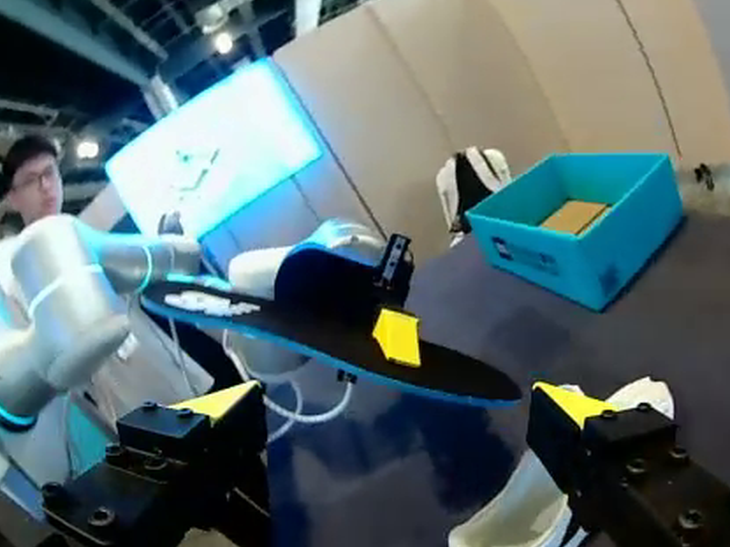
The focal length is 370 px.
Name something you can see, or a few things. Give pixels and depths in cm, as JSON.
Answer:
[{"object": "insole", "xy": [340, 340], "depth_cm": 21.5}, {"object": "shoe", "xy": [532, 517], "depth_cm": 28.3}]

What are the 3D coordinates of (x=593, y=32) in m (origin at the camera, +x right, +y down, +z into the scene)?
(1.326, -1.426, 1.535)

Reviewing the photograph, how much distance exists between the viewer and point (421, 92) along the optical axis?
1969 millimetres

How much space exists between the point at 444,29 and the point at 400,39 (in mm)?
302

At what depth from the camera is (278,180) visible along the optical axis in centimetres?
182.3

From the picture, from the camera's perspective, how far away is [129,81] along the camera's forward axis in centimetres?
442.3

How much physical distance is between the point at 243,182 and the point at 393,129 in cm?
89.1

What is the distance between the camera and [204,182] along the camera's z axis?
172.1cm

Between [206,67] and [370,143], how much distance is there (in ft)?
16.361

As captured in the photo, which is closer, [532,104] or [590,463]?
[590,463]

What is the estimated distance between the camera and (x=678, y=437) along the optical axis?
0.269 meters

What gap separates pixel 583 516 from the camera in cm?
6.2

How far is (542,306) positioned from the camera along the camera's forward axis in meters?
0.611

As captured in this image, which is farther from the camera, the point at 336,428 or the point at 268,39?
the point at 268,39

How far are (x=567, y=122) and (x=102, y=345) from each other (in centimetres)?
274.6

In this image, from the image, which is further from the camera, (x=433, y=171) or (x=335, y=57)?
(x=433, y=171)

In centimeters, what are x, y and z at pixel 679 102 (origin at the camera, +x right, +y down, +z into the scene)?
(182.6, -98.9, 140.4)

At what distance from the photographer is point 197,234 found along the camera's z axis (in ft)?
5.832
